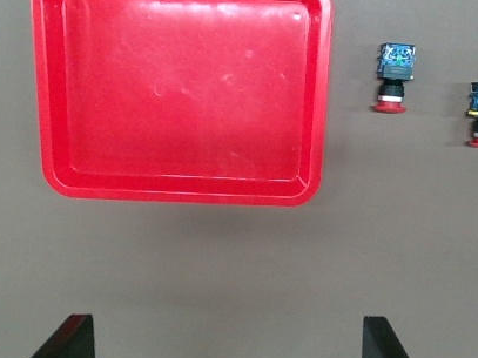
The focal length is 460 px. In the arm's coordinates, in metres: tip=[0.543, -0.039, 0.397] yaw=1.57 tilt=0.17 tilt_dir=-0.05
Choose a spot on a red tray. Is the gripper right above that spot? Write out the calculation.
Red tray: pixel (182, 81)
Spot straight below the gripper: (252, 122)
Error right in the picture ≈ -0.081 m
Error up in the picture ≈ 0.050 m
Picture right, in the arm's axes = (cos(yaw), sin(yaw)) = (cos(1.57), sin(1.57)) = (0.001, 1.000)
Picture up, in the arm's axes = (-sin(yaw), cos(yaw)) = (-1.000, 0.001)
Move = error right * picture right + error up * picture up = -0.081 * (0.001, 1.000) + 0.050 * (-1.000, 0.001) = (-0.050, -0.081) m
New position = tip + move = (0.543, -0.039) + (-0.050, -0.081) = (0.493, -0.120) m
Length of the move = sqrt((-0.050)^2 + (-0.081)^2) = 0.095 m
Lined up (within 0.02 m)? 0.095 >= 0.02, so no
